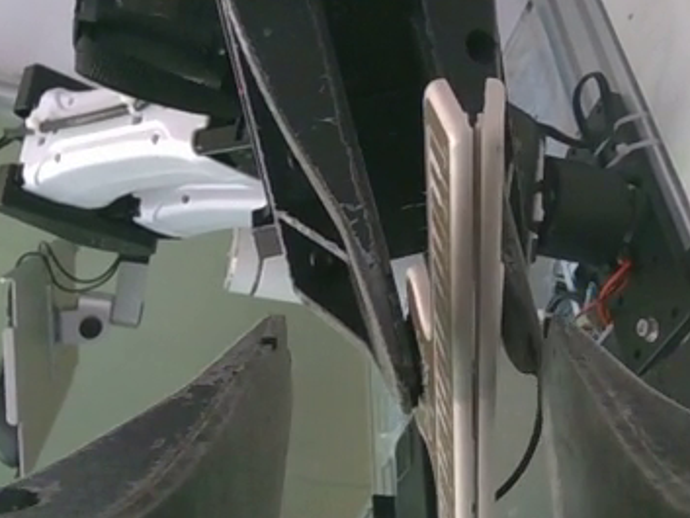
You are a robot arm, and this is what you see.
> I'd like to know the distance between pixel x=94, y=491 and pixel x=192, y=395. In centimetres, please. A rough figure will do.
3 cm
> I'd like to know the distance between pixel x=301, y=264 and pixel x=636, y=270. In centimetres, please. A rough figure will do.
32 cm
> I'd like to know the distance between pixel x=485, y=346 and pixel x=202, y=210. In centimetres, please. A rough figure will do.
40 cm
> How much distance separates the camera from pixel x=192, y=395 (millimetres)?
108 mm
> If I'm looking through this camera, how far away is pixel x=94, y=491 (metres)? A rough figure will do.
0.08 m
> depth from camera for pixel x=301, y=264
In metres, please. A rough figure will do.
0.24 m
